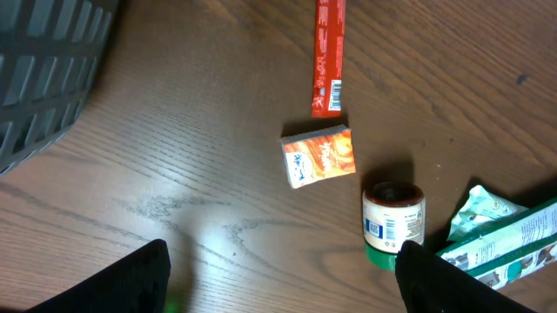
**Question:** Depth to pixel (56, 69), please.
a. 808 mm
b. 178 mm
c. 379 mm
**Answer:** b

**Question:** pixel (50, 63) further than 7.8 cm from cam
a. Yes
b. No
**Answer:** a

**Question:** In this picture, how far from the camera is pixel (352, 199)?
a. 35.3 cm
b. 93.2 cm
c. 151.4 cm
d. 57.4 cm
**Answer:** a

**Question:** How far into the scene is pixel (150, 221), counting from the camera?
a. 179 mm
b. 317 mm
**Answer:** b

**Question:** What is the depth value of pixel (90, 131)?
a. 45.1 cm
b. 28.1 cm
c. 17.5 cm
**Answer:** b

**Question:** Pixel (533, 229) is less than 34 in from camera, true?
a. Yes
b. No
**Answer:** a

